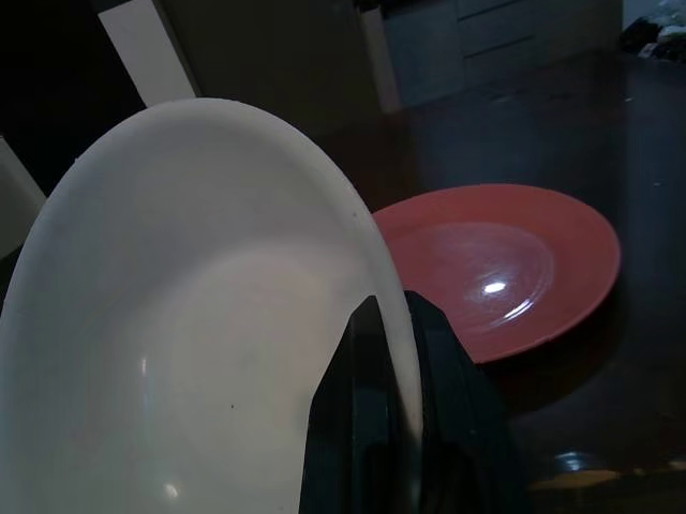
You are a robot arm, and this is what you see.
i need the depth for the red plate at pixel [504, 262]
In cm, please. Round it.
31
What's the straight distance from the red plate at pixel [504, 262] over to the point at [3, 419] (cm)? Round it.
28
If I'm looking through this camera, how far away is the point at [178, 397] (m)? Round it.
0.14
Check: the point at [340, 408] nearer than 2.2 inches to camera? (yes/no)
no
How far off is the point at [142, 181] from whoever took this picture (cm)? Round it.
12
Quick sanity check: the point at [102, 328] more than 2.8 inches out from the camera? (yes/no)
yes
